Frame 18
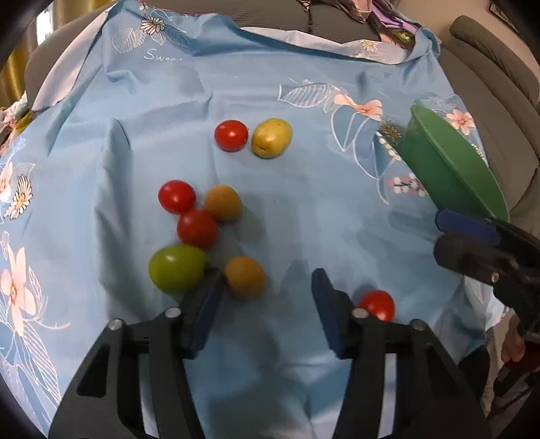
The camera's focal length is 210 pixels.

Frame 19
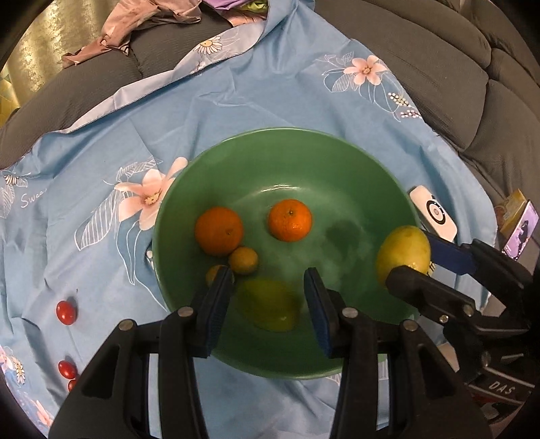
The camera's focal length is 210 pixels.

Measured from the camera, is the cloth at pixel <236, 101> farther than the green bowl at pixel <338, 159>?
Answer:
yep
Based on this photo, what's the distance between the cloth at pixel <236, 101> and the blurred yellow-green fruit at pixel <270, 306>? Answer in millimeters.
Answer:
355mm
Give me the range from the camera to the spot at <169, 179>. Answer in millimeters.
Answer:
209mm
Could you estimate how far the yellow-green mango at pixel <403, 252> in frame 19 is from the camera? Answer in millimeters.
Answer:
95mm
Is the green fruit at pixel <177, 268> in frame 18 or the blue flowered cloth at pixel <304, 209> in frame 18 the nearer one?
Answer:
the green fruit
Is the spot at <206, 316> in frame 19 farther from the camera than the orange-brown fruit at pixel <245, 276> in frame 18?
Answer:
nope
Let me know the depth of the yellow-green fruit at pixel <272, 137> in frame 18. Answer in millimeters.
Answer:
172mm
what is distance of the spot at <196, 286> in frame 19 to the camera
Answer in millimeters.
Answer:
157mm
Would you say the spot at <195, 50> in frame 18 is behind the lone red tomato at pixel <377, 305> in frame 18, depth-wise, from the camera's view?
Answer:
yep
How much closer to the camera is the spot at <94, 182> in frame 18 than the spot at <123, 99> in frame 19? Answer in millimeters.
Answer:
194mm
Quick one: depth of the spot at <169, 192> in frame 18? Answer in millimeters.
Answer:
133mm
